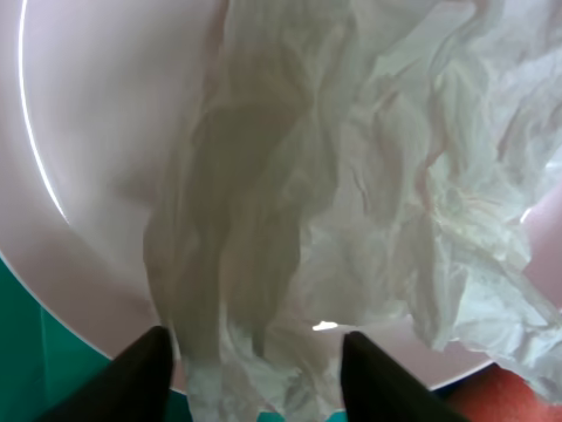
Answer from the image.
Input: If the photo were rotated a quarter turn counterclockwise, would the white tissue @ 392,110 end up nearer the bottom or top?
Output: top
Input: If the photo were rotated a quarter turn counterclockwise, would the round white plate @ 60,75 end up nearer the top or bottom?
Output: bottom
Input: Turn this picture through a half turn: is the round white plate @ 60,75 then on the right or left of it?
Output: right
